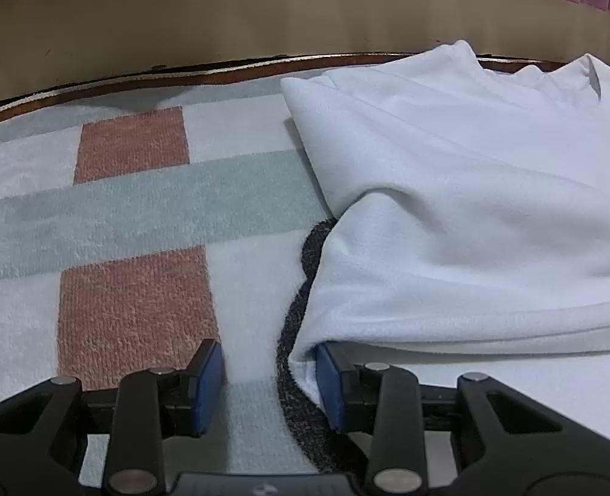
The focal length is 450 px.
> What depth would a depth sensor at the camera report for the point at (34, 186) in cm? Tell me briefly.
22.5 centimeters or so.
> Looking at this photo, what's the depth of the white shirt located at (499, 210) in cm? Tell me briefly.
It's about 17.7 centimeters away.
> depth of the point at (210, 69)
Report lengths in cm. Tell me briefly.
The point at (210, 69) sits about 32.4 centimeters away.
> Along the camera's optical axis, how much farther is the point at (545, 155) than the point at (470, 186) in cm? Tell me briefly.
9.3 centimeters, approximately.
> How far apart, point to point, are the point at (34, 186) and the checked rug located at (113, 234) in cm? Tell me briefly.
That's roughly 7.2 centimeters.
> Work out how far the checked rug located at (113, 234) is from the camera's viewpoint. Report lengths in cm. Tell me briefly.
It's 20.4 centimeters away.
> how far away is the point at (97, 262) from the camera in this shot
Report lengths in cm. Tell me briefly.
19.2 centimeters or so.
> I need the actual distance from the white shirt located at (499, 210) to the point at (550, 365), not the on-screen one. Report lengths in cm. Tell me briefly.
Best guess: 6.8 centimeters.
